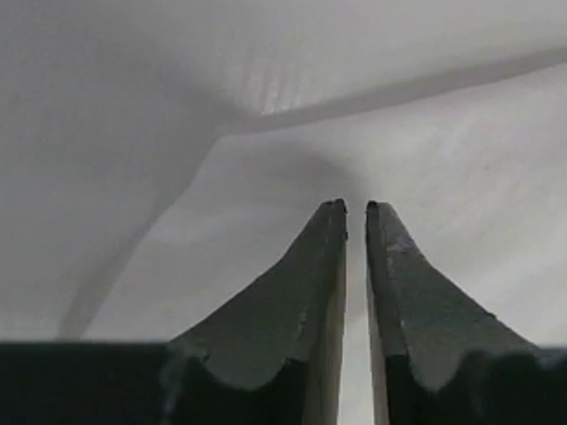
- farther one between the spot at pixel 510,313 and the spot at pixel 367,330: the spot at pixel 510,313
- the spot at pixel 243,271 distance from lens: 16.3 cm
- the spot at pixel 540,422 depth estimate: 3.1 cm
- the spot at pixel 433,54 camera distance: 16.3 cm
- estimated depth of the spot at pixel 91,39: 13.9 cm
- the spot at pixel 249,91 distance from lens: 15.2 cm
